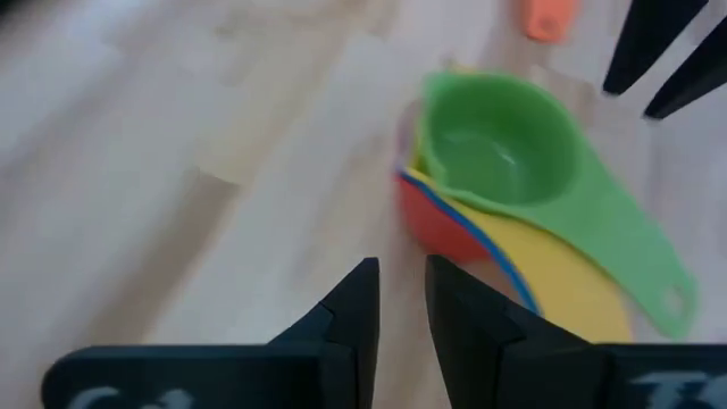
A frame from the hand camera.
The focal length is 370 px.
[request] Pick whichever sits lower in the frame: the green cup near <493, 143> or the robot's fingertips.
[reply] The robot's fingertips.
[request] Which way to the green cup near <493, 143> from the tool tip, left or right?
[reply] Right.
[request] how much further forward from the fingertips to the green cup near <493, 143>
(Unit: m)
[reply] ~0.097 m.
